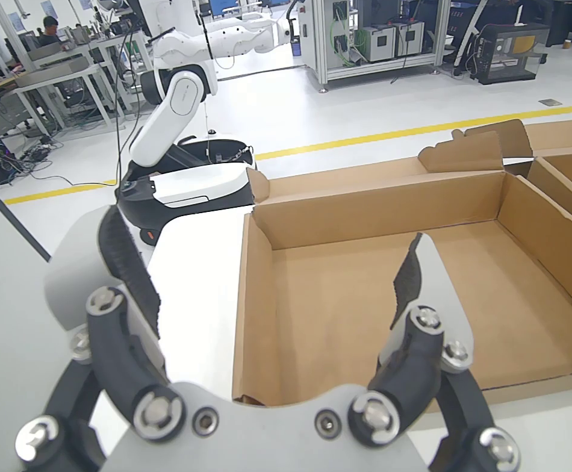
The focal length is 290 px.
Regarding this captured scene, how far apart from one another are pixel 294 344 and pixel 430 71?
10.972 feet

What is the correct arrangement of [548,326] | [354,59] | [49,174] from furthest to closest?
[354,59] > [49,174] > [548,326]

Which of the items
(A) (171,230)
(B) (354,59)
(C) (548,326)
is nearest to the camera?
(C) (548,326)

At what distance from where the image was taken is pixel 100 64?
8.798 ft

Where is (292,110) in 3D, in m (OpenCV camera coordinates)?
(0.063, -1.103, 2.484)

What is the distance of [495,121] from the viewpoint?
1969 millimetres

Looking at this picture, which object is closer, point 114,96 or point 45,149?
point 45,149

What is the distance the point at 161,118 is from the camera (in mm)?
1170

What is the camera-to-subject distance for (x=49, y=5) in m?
3.607

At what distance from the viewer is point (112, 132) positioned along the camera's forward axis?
2792 millimetres

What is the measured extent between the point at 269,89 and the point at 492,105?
1.995m

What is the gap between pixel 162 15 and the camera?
0.852m

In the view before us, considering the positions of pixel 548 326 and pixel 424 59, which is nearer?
pixel 548 326

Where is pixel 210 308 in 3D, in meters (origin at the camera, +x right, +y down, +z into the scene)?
(-0.091, 0.088, 0.347)

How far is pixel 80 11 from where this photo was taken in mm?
3616

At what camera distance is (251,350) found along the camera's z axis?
0.236 meters

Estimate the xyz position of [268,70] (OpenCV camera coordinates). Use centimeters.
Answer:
(-20.9, -206.8, 345.9)

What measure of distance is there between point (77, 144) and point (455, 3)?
4041 millimetres

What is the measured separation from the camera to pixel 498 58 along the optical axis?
2407 mm

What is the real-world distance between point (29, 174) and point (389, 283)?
331.1 cm

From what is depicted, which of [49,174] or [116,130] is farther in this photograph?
[116,130]

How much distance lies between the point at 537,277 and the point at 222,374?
339 millimetres

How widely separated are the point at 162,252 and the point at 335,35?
2.923 m
